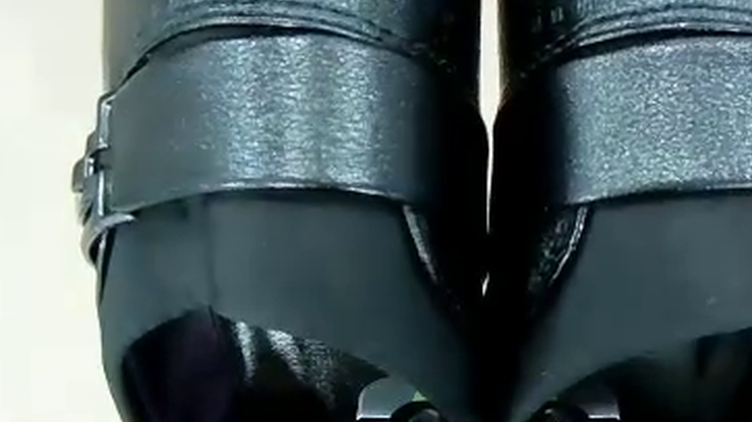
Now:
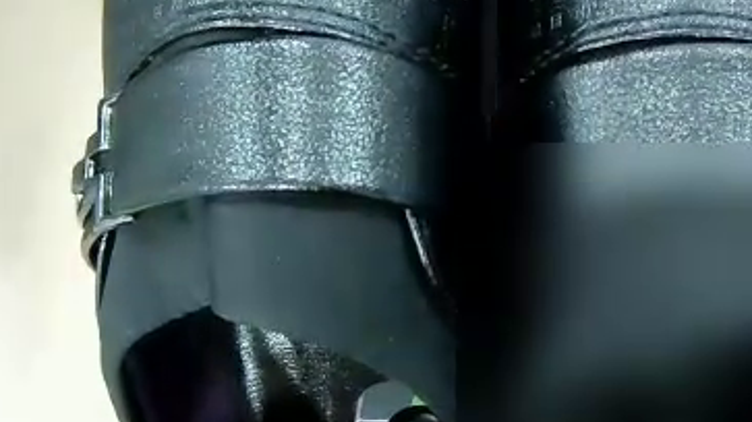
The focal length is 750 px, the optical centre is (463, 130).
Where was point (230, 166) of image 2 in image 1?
moved
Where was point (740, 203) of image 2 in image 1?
moved
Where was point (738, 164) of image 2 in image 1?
moved
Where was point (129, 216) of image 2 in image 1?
on the gripper
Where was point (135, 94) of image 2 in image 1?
on the gripper
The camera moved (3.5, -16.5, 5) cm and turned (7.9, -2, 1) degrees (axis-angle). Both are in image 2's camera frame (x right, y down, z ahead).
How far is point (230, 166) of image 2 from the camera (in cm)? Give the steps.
Match in image 1: it moved, so can't triangulate
Estimated depth ≈ 9.7 cm
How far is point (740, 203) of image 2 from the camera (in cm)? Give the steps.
Match in image 1: it moved, so can't triangulate
Estimated depth ≈ 8.6 cm
